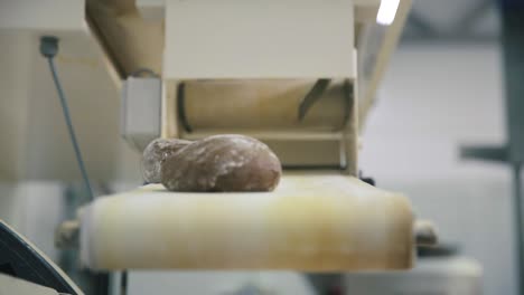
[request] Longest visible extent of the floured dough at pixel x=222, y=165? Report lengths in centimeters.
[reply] 22.6 centimeters
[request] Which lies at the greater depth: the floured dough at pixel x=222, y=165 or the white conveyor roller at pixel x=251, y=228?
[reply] The floured dough
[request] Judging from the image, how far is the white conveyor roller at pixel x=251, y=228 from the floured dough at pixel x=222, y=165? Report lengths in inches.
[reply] 9.6 inches
